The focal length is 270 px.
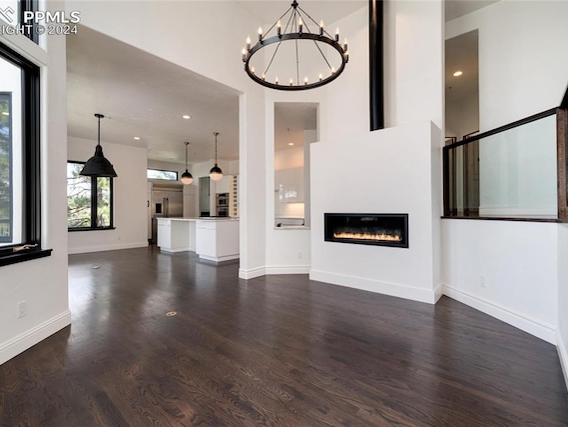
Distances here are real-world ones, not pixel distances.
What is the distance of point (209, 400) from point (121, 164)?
817 cm

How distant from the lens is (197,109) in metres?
5.26

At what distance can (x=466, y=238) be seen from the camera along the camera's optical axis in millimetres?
3452

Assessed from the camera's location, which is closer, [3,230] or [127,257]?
[3,230]

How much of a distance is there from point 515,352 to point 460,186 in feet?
7.30

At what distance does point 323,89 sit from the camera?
4.79 metres

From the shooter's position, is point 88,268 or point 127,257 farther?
point 127,257

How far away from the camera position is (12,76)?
232cm

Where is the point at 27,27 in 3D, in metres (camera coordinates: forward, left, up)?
(2.39, 2.34, 1.69)

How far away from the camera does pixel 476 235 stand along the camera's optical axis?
331 cm

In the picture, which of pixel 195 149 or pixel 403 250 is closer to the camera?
pixel 403 250

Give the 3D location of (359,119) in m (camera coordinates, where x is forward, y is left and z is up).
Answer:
(4.44, -1.22, 1.52)

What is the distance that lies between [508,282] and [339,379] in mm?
2233

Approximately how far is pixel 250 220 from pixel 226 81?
7.35 feet

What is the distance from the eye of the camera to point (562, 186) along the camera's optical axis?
7.72 ft

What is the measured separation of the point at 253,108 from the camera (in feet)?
15.2

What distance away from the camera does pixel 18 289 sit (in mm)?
2209

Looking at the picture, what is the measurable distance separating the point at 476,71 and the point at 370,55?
9.91ft

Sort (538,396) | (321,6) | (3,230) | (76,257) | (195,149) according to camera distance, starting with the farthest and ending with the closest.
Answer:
(195,149) > (76,257) > (321,6) > (3,230) > (538,396)

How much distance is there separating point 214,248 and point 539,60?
6158mm

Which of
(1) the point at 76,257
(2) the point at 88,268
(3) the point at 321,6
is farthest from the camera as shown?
(1) the point at 76,257

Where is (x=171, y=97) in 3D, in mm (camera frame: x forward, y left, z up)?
(4661, 1969, 2017)

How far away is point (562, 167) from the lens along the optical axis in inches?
94.0
